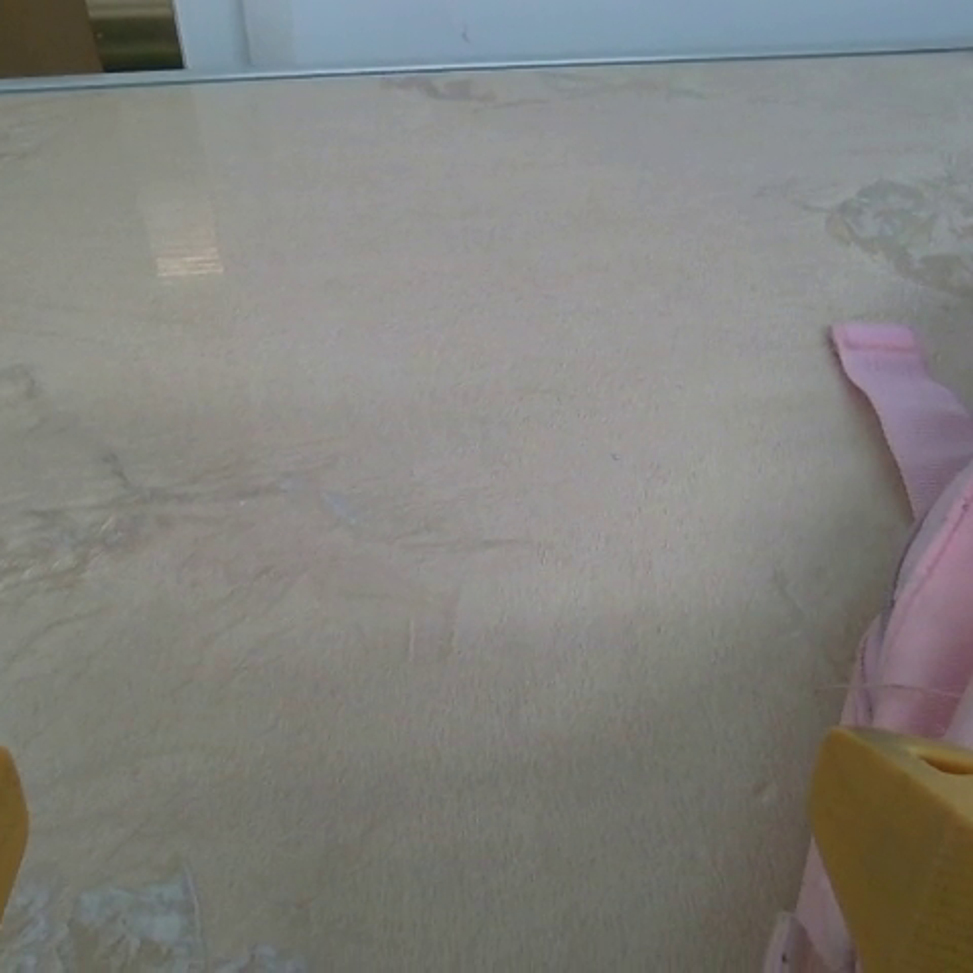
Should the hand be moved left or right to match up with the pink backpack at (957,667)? right
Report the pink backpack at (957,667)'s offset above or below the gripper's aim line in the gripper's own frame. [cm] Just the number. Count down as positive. 3.0
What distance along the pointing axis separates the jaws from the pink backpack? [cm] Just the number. 5.8
